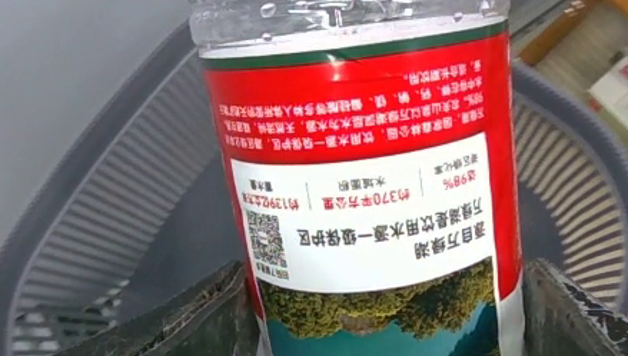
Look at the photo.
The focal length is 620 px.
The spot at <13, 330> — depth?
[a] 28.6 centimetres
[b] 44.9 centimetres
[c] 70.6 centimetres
[a]
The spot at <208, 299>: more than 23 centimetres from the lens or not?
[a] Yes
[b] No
[b]
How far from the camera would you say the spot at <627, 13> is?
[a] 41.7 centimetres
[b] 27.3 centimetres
[a]
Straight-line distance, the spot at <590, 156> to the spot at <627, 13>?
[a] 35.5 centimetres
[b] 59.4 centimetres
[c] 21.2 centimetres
[c]
